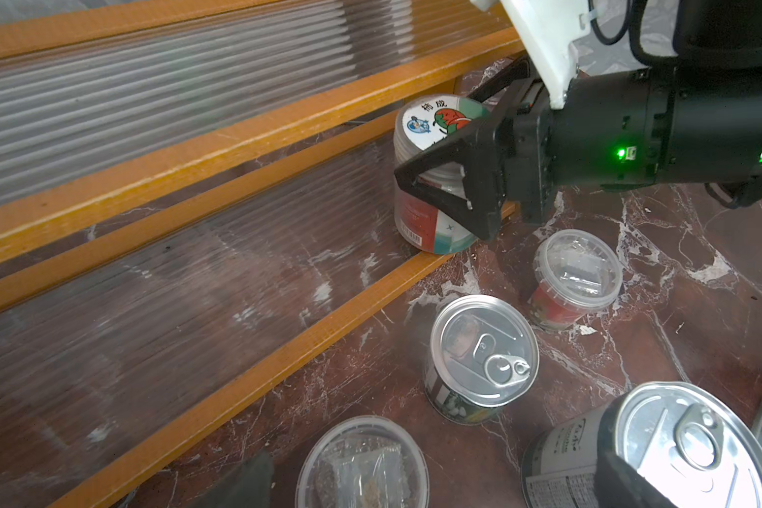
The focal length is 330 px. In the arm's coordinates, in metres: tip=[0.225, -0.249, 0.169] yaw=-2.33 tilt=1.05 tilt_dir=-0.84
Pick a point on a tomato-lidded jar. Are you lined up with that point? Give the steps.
Tomato-lidded jar: pixel (418, 135)
Where the gripper would land if it went straight down: (404, 493)
Offset right in the image ≈ -0.003 m
Offset up in the image ≈ 0.195 m
Image right, in the arm's axes = (cos(yaw), sin(yaw)) = (cos(-2.33), sin(-2.33)) = (-0.688, -0.725)
Image up, in the arm's axes = (-sin(yaw), cos(yaw)) = (0.725, -0.688)
Move = offset right × image right + offset up × image up = -0.003 × (-0.688, -0.725) + 0.195 × (0.725, -0.688) = (0.143, -0.132) m
New position = tip + move = (0.225, -0.249) + (0.143, -0.132) = (0.368, -0.381) m
Length of the move = √(0.143² + (-0.132)²) = 0.195 m
Lined up (within 0.02 m)? 0.195 ≥ 0.02, so no
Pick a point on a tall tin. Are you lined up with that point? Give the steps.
Tall tin: pixel (675, 452)
Where the gripper would land if it went straight down: (404, 493)
Offset right in the image ≈ 0.121 m
Offset up in the image ≈ 0.013 m
Image right, in the arm's axes = (cos(yaw), sin(yaw)) = (cos(-2.33), sin(-2.33)) = (-0.688, -0.725)
Image up, in the arm's axes = (-sin(yaw), cos(yaw)) = (0.725, -0.688)
Move = offset right × image right + offset up × image up = 0.121 × (-0.688, -0.725) + 0.013 × (0.725, -0.688) = (-0.074, -0.097) m
New position = tip + move = (0.225, -0.249) + (-0.074, -0.097) = (0.151, -0.346) m
Length of the move = √((-0.074)² + (-0.097)²) = 0.122 m
Lined up (within 0.02 m)? 0.122 ≥ 0.02, so no
